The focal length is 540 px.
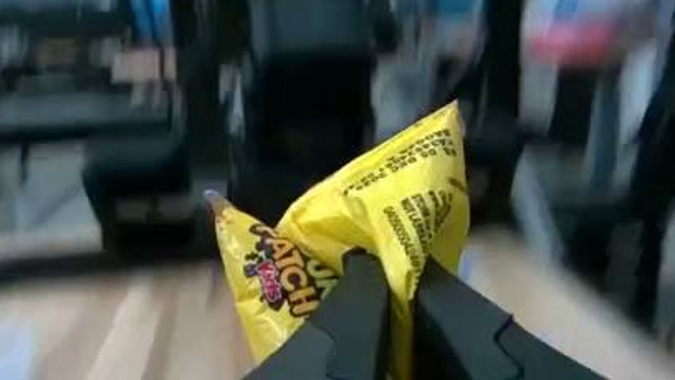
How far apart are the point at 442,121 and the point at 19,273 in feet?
2.121

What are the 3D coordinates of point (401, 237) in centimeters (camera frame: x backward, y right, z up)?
(-9.5, 1.1, -0.8)

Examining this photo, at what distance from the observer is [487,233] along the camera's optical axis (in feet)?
2.264

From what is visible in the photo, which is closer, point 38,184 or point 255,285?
point 255,285

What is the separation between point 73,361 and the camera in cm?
46.7

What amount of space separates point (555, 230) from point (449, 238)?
655 millimetres

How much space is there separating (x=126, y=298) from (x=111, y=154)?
401 millimetres

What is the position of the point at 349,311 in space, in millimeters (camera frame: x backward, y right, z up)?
(-77, 2, -17)

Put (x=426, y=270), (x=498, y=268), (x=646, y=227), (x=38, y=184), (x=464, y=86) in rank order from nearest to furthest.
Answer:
(x=426, y=270) → (x=498, y=268) → (x=464, y=86) → (x=646, y=227) → (x=38, y=184)

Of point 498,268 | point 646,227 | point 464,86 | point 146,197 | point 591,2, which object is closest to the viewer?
point 146,197

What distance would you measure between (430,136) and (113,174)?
158 millimetres

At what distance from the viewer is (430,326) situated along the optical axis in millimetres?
77

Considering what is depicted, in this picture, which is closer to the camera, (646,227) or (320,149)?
(320,149)

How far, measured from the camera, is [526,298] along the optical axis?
529 mm

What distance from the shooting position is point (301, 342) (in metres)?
0.068

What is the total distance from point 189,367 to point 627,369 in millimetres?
350

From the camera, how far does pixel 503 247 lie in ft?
2.147

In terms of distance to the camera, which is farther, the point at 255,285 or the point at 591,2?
the point at 591,2

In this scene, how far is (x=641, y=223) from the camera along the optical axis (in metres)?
0.704

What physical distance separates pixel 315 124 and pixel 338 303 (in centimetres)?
16.1

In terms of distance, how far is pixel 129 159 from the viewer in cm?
22.2

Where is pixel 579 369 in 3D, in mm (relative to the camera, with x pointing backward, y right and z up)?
(-62, 28, -21)

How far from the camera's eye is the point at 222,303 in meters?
0.553
